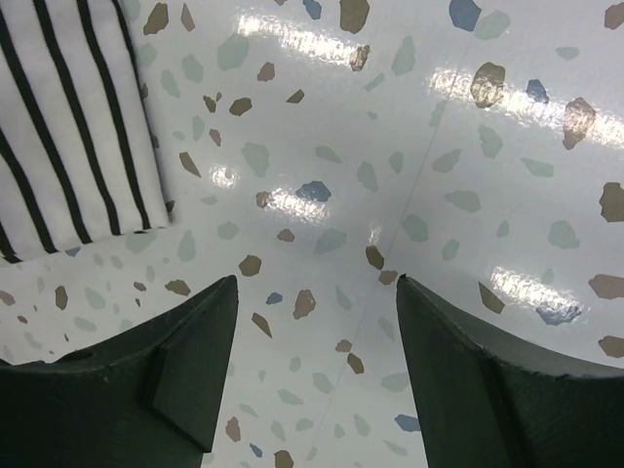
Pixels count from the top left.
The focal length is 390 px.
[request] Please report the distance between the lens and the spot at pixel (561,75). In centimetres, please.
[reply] 16.0
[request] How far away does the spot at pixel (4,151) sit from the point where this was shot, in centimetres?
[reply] 23.3
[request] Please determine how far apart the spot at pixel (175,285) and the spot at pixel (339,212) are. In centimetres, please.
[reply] 12.3
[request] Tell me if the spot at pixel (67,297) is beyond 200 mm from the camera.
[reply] Yep
